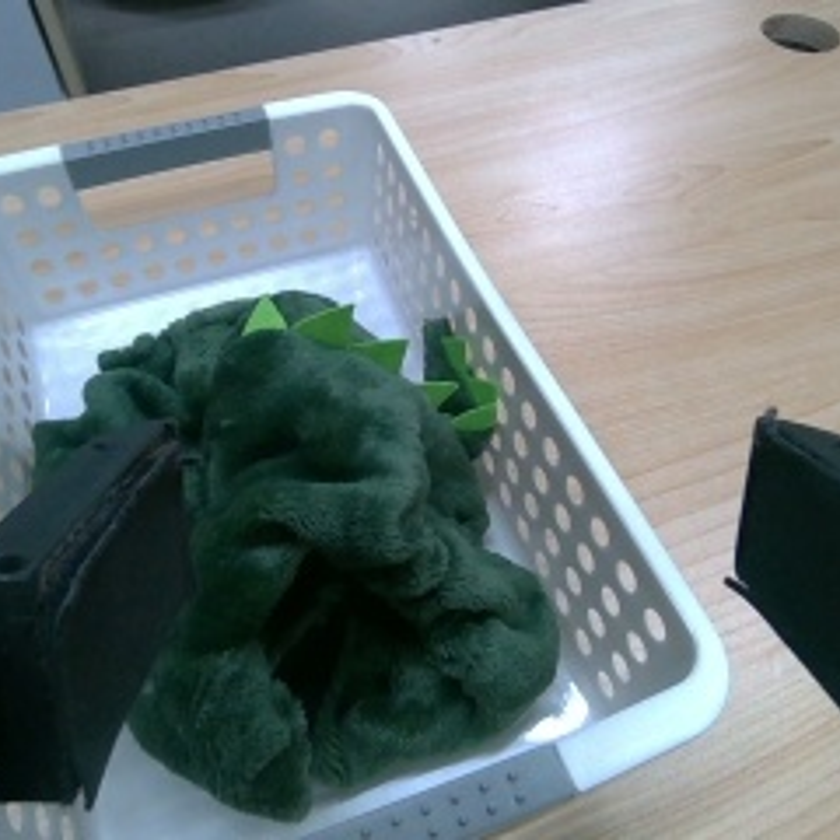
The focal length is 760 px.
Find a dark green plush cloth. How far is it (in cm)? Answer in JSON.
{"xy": [362, 652], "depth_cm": 21.8}
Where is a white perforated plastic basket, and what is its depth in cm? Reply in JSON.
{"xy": [54, 285], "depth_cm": 31.9}
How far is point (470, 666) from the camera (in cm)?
20.6
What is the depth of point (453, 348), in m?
0.256
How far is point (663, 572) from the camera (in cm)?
18.5
